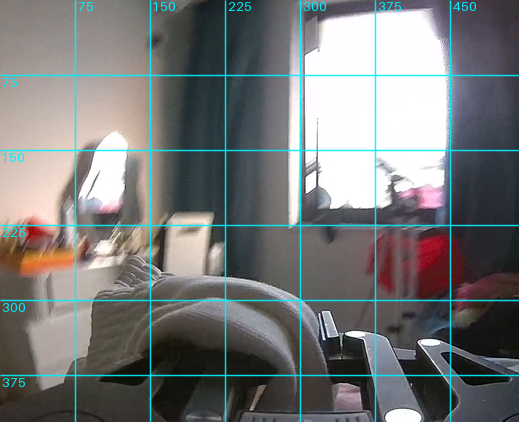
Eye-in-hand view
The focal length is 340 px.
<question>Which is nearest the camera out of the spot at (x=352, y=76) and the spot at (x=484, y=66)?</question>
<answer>the spot at (x=484, y=66)</answer>
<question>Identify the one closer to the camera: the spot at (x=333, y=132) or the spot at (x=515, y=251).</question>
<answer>the spot at (x=515, y=251)</answer>
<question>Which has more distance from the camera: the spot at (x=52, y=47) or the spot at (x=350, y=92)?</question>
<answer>the spot at (x=350, y=92)</answer>
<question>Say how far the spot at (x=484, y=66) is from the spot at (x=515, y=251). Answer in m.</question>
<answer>approx. 0.93 m</answer>
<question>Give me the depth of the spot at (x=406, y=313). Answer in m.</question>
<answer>approx. 1.27 m</answer>
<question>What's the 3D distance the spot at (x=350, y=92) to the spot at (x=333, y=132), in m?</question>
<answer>approx. 0.26 m</answer>
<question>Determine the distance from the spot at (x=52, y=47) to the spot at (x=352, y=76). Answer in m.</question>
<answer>approx. 1.62 m</answer>
